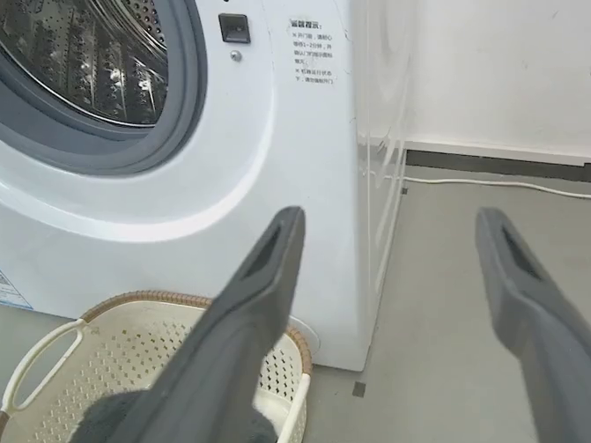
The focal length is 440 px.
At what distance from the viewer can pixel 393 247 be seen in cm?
79.3

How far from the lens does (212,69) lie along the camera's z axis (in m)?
0.373

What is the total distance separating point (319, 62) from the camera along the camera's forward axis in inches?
12.35

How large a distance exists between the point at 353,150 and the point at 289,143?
0.182 ft

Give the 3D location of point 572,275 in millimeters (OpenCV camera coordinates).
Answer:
(480, 96, 683)

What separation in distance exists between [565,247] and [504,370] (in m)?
0.294

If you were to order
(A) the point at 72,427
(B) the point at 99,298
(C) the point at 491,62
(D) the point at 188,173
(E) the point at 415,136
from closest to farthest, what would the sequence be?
(D) the point at 188,173, (A) the point at 72,427, (B) the point at 99,298, (C) the point at 491,62, (E) the point at 415,136

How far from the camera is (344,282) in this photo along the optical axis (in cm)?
47.2

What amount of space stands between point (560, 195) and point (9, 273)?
97.2cm

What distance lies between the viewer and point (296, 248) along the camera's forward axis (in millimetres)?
101

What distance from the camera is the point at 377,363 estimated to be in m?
0.632

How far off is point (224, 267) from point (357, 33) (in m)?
0.310

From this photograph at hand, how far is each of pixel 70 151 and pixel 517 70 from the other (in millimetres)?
723

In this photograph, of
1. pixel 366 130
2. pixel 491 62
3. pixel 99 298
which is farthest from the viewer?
pixel 491 62

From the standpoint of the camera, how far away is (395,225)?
31.86 inches

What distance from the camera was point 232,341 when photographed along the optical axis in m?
0.076

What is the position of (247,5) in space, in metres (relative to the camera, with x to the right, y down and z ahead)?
(-0.036, -0.162, 0.324)

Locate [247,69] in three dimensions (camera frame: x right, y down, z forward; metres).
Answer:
(-0.039, -0.126, 0.360)

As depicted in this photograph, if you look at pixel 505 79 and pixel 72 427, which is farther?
pixel 505 79

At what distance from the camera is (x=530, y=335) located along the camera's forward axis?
0.242 feet

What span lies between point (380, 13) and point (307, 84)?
0.418ft

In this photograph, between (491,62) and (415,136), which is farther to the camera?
(415,136)

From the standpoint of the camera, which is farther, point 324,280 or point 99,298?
point 99,298
